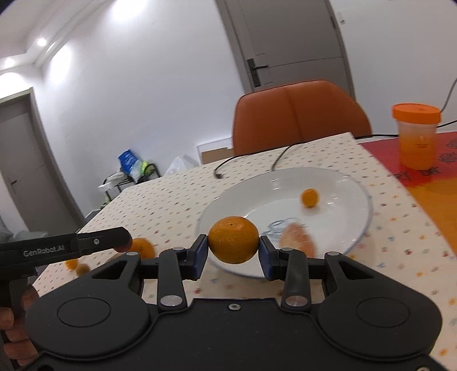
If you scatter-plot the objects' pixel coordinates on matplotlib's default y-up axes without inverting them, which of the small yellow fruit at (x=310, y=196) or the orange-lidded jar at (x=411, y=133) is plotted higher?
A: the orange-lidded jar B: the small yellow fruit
B: the small yellow fruit
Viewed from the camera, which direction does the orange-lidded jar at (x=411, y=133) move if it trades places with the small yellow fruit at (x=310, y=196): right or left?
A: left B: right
A: left
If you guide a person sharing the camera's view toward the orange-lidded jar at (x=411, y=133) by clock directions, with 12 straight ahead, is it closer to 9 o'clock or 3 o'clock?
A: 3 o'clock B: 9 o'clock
A: 3 o'clock
